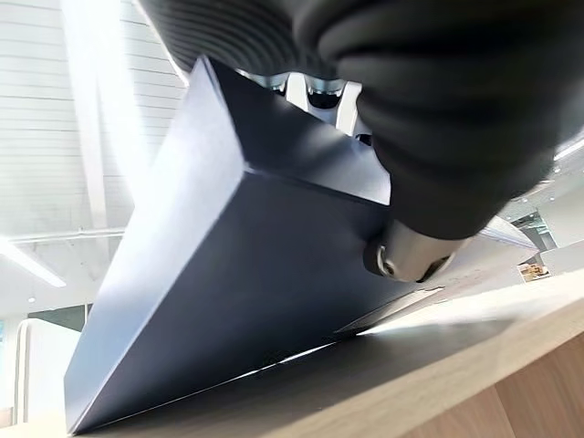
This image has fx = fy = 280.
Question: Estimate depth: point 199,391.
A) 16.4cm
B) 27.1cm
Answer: A

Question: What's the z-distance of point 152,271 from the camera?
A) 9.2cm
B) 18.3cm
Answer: A

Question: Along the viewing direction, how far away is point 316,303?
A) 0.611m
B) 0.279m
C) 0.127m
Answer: C

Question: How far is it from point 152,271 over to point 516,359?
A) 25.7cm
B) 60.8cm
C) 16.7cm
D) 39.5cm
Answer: C

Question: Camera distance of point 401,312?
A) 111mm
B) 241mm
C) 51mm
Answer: B

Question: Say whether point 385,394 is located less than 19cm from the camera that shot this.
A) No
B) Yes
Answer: B

